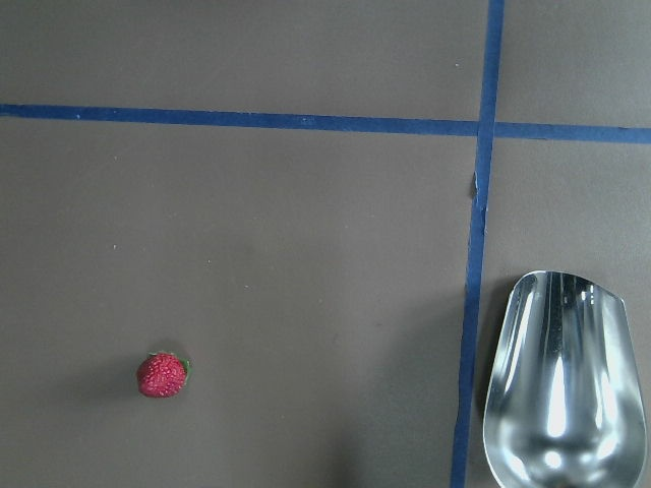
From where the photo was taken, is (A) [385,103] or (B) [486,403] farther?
(A) [385,103]

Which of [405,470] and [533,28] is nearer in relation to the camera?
[533,28]

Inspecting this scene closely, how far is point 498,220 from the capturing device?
1.042 ft

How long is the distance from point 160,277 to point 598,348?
0.30 meters

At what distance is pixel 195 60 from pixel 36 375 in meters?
0.26

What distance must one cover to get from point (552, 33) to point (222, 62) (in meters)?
0.22

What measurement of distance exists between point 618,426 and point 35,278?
1.358 ft

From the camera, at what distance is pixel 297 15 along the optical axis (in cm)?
32.1

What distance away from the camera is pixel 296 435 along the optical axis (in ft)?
1.11

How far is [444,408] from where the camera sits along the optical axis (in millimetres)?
329

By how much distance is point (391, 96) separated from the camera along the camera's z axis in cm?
31.9

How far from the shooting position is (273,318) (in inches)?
13.22

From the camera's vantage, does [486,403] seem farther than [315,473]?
No

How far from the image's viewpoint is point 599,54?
306 mm

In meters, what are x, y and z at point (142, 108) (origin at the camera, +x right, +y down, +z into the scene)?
(-0.131, -0.096, 0.334)

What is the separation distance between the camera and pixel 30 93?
0.34 m

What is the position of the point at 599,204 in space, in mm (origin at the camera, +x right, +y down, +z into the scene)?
(181, -25, 312)
